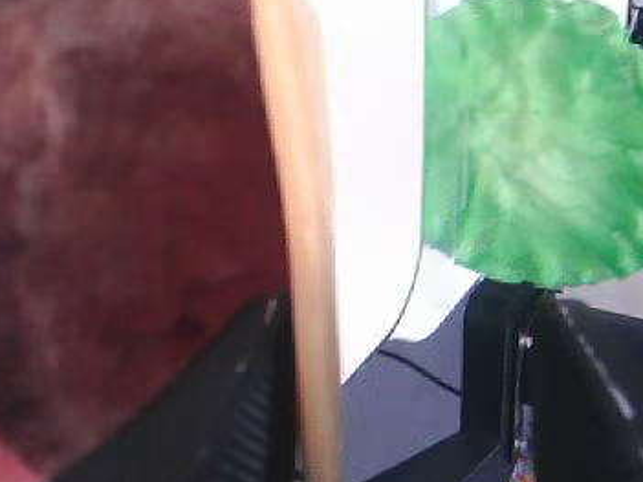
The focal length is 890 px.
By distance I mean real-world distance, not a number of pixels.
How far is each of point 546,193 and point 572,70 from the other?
0.049 meters

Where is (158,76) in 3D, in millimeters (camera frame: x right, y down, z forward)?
(-25, -25, 140)

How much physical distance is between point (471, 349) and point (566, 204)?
0.193 m

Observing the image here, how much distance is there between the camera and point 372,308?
0.299 m

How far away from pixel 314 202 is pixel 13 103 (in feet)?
0.129

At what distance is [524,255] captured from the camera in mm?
345

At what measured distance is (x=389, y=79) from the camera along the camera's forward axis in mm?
277

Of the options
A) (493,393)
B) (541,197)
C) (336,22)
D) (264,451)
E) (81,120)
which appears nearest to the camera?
(264,451)

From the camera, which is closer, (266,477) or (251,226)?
(266,477)

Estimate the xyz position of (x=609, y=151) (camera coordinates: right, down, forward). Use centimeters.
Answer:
(10.3, -3.1, 31.2)

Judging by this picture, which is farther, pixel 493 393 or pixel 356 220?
pixel 493 393

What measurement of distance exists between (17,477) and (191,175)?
0.050 metres

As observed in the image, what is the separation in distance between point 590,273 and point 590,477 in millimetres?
252

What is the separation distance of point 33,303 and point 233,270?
48 mm

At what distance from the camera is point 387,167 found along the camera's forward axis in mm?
290

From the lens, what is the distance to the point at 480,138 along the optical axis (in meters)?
0.329

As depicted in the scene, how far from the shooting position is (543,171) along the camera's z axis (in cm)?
32.6

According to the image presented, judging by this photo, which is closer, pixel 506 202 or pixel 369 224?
pixel 369 224

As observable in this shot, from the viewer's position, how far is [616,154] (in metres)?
0.312

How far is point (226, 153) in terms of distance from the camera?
15.9 centimetres

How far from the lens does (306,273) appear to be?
115 mm

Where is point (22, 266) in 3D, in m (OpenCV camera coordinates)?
(-0.037, 0.003, 0.119)

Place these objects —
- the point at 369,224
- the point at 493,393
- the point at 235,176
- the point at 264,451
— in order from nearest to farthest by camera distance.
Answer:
1. the point at 264,451
2. the point at 235,176
3. the point at 369,224
4. the point at 493,393
